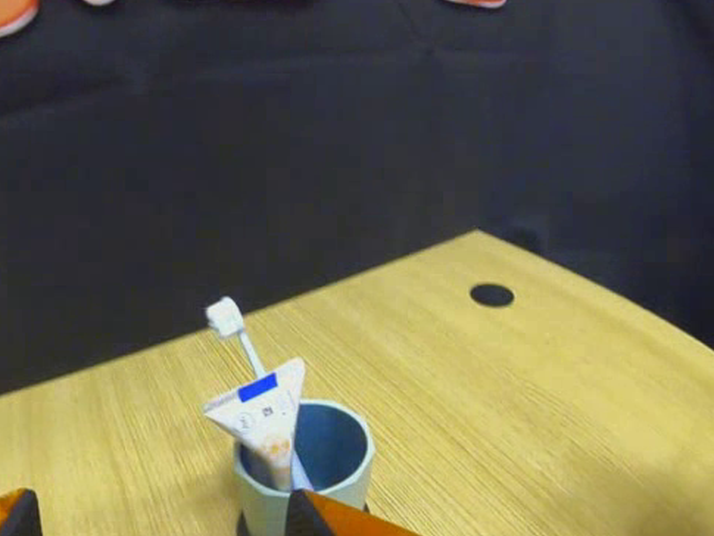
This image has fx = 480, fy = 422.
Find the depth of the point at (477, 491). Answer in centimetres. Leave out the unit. 33.2
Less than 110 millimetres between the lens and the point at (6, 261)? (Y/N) N
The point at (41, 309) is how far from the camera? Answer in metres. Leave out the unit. 0.291
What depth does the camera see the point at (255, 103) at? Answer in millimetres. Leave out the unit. 324
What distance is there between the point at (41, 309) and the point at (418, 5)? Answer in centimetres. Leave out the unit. 43.4
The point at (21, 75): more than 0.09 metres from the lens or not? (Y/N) Y
